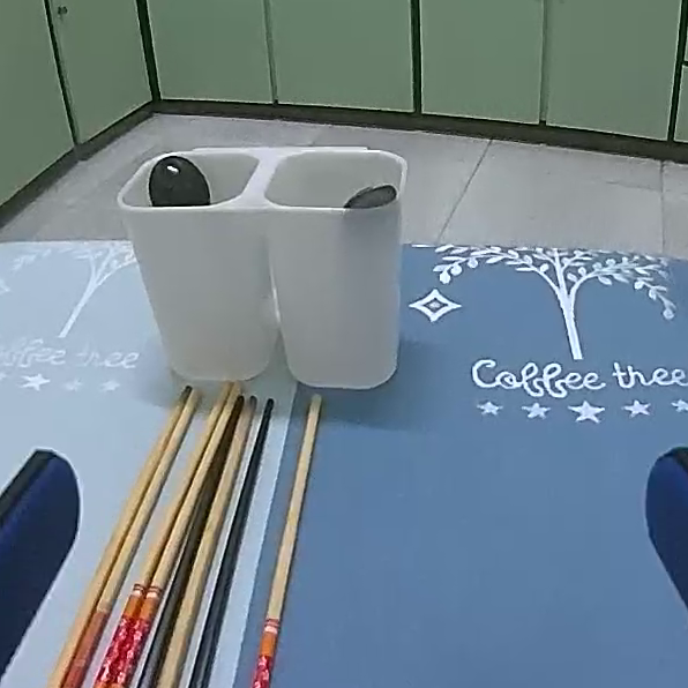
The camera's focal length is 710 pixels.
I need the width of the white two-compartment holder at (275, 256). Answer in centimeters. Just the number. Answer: 14.2
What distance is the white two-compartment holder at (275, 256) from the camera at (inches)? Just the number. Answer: 14.4
